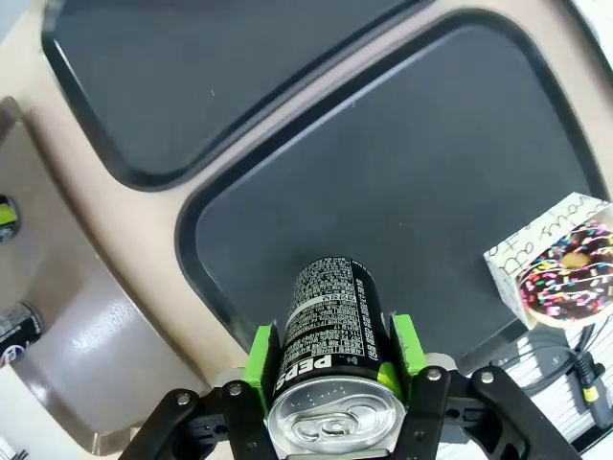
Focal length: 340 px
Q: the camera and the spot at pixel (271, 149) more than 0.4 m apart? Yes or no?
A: no
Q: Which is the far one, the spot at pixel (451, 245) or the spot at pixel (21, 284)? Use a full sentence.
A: Measured from the camera, the farther of the spot at pixel (451, 245) and the spot at pixel (21, 284) is the spot at pixel (21, 284).
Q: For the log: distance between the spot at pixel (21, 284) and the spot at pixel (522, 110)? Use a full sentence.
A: The straight-line distance between the spot at pixel (21, 284) and the spot at pixel (522, 110) is 0.528 m.
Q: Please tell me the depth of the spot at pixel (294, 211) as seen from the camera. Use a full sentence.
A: Along the camera's viewing axis, the spot at pixel (294, 211) is 0.257 m out.
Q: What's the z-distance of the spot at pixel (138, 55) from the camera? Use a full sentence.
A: The z-distance from the camera to the spot at pixel (138, 55) is 0.227 m.
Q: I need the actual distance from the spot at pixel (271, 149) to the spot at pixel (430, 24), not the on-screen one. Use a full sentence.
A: The 3D distance between the spot at pixel (271, 149) and the spot at pixel (430, 24) comes to 0.155 m.
